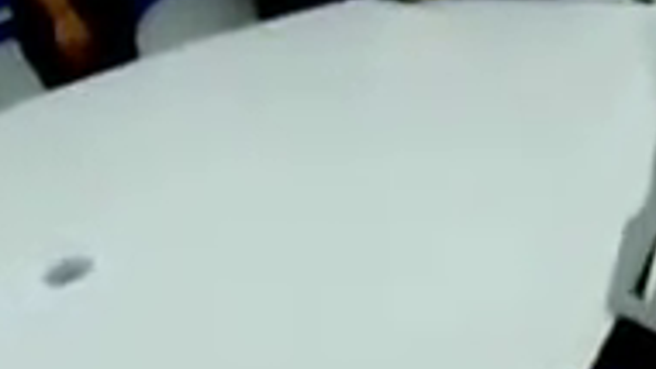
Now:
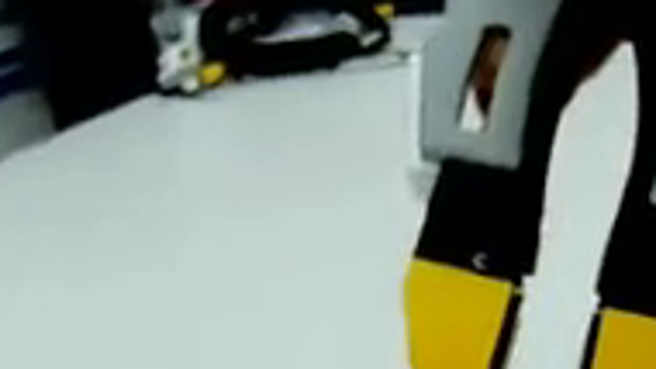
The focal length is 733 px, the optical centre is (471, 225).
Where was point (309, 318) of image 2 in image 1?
[530, 216]
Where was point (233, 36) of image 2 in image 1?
out of view
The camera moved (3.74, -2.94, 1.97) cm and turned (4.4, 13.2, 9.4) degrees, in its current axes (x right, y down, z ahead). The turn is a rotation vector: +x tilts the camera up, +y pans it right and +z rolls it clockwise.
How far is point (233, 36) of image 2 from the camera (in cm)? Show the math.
Match in image 1: out of view, so can't triangulate
Depth ≈ 131.3 cm
